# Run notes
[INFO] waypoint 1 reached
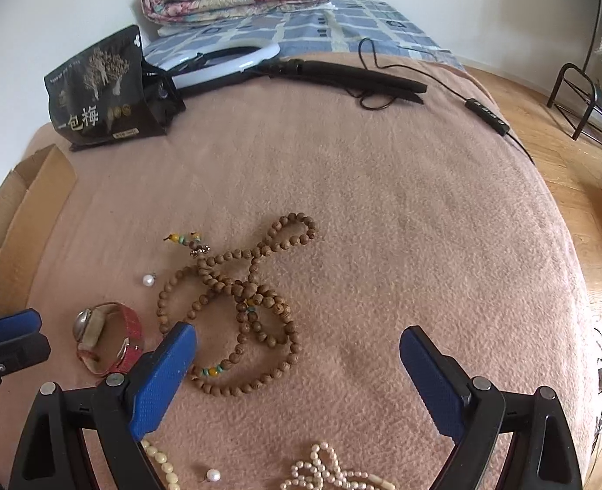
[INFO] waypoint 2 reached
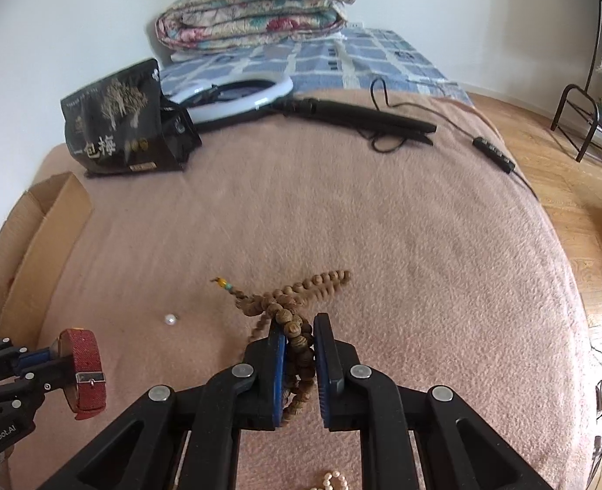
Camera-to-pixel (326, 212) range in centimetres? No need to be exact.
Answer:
24
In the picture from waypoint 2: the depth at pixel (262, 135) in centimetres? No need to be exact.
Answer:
34
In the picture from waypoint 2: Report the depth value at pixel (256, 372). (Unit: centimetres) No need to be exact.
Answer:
8
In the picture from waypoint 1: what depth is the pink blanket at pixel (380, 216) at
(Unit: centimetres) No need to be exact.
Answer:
19
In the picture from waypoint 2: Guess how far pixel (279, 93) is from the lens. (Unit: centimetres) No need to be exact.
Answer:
37
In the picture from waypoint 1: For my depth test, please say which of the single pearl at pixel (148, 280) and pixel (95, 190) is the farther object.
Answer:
pixel (95, 190)
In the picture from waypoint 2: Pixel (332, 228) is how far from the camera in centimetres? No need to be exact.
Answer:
23
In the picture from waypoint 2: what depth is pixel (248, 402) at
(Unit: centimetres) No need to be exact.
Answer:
7
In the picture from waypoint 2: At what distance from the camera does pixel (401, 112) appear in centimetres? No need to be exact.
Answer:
35
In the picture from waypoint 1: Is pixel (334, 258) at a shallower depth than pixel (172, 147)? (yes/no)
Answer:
Yes
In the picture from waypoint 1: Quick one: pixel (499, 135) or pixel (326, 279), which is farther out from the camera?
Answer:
pixel (499, 135)
